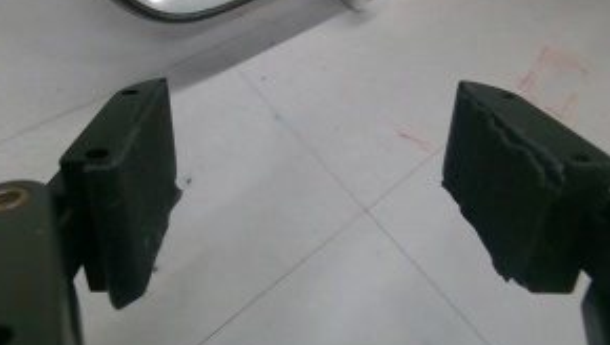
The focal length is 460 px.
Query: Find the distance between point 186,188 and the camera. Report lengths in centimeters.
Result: 15.7 centimetres.
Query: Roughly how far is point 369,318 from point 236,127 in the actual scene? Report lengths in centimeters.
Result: 8.4 centimetres.
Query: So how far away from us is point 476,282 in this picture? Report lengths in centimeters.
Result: 16.6 centimetres.
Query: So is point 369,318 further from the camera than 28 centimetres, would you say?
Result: No.
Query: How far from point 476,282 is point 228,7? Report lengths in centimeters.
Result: 13.5 centimetres.
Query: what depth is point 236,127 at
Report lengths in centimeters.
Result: 17.5 centimetres.
